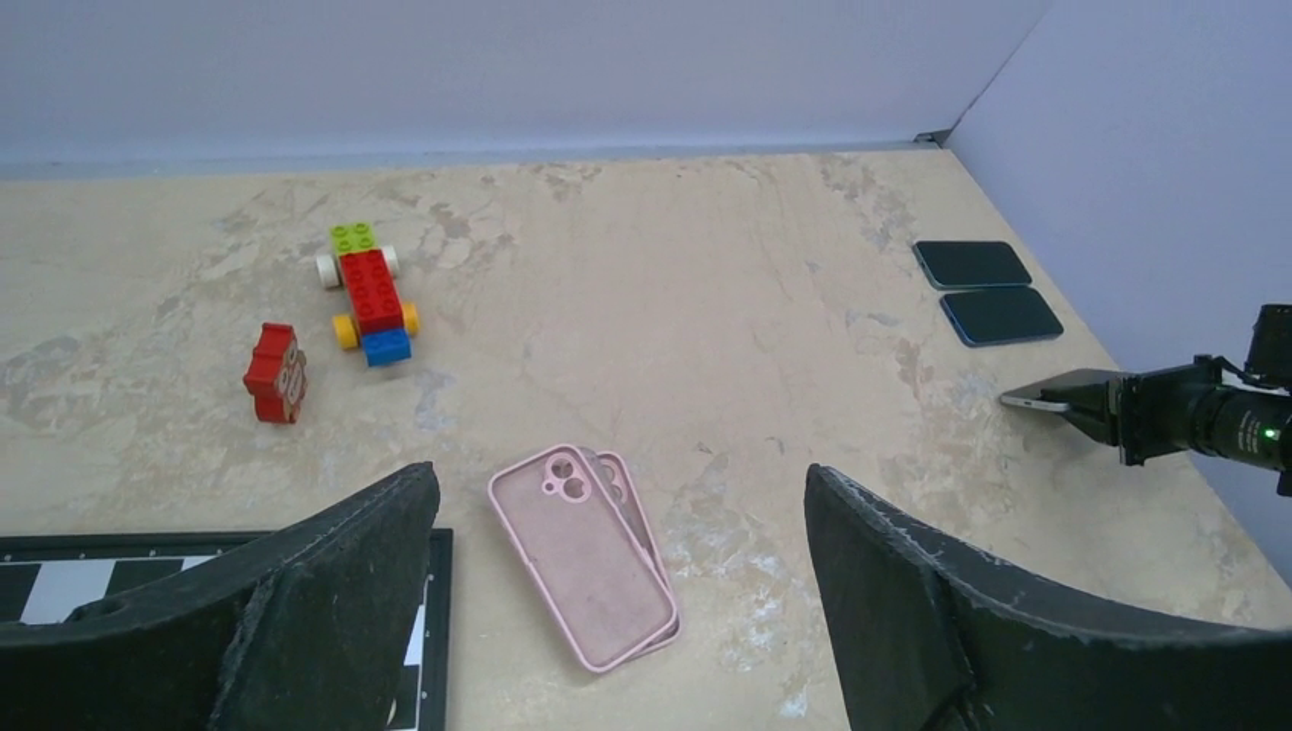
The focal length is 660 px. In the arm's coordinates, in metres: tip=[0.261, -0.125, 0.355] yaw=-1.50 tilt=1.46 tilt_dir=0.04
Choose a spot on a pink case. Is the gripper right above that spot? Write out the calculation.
Pink case: pixel (607, 594)
Spot straight below the gripper: (512, 708)
Error right in the image ≈ 0.054 m
Error up in the image ≈ 0.069 m
Image right, in the arm's axes = (cos(yaw), sin(yaw)) = (cos(-1.50), sin(-1.50)) = (0.071, -0.997)
Image up, in the arm's axes = (-sin(yaw), cos(yaw)) = (0.997, 0.071)
Move = error right · image right + error up · image up = 0.054 · (0.071, -0.997) + 0.069 · (0.997, 0.071) = (0.073, -0.049) m
New position = tip + move = (0.261, -0.125) + (0.073, -0.049) = (0.334, -0.174) m
Distance to move = √(0.073² + (-0.049)²) = 0.088 m
Lined up (within 0.02 m)? 0.088 ≥ 0.02, so no
